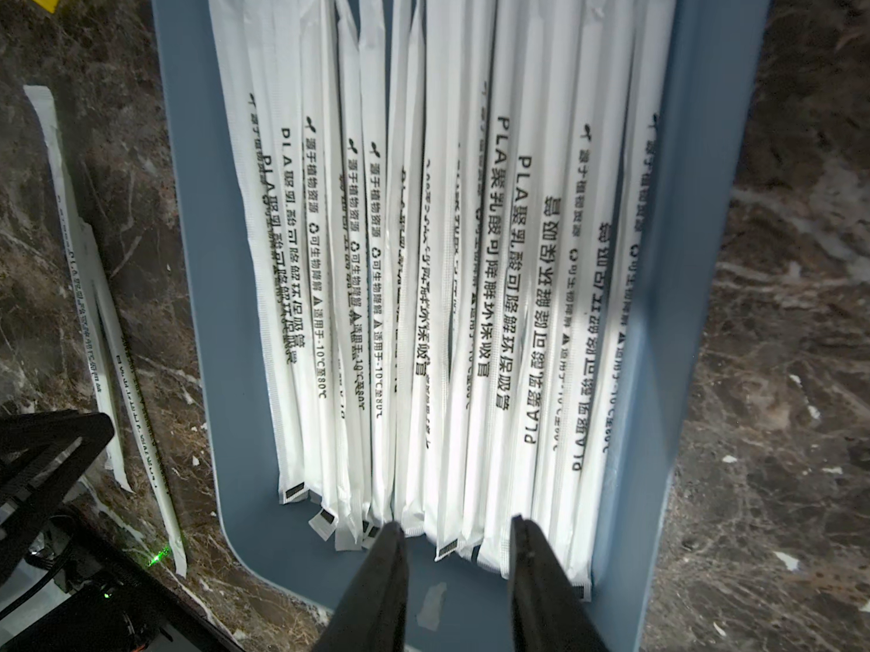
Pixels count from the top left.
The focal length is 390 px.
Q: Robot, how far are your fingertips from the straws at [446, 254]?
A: Approx. 9.3 centimeters.
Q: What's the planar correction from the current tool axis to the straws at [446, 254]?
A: 0.4 centimeters left / 3.7 centimeters up.
